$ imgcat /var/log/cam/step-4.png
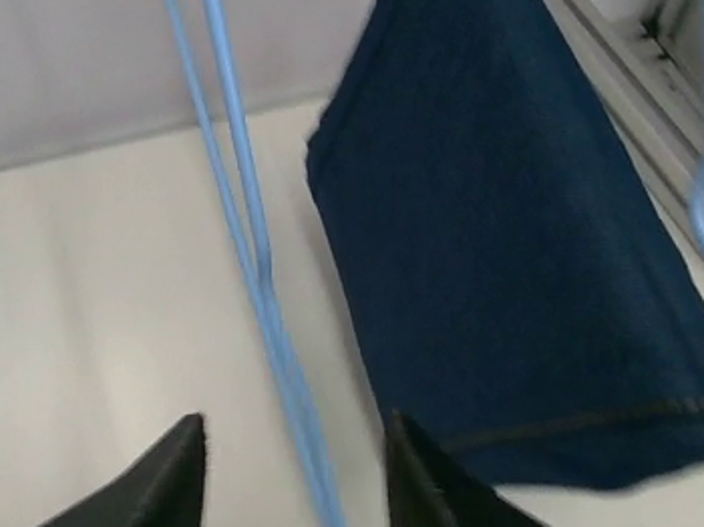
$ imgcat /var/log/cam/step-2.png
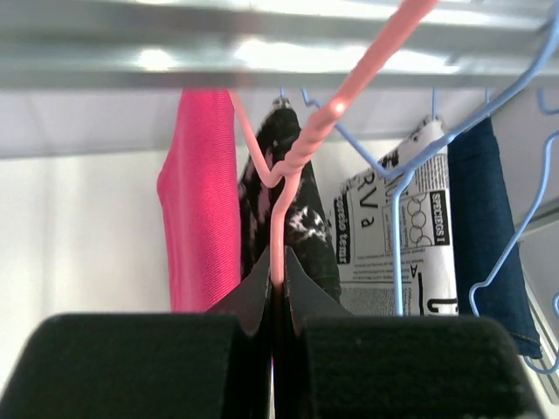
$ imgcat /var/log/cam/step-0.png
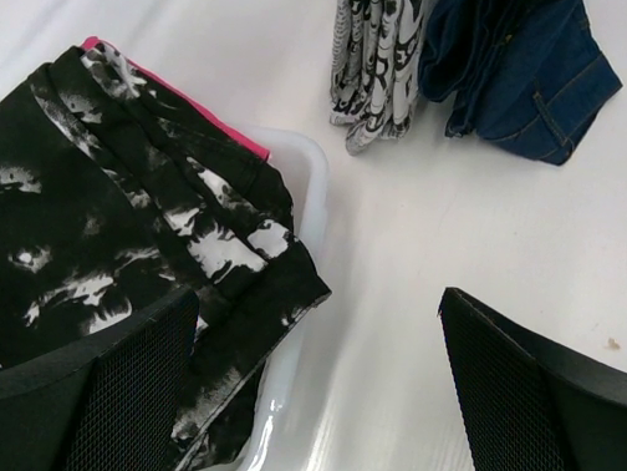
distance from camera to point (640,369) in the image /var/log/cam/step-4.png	8.9 inches.
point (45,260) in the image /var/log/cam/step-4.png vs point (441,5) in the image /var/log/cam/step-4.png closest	Point (441,5) in the image /var/log/cam/step-4.png.
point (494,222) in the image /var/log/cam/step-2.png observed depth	14.3 inches.
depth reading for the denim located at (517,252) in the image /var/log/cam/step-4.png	10.8 inches.
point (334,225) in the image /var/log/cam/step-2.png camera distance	20.8 inches.
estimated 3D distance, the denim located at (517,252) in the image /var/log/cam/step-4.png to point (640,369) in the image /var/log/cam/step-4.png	2.5 inches.
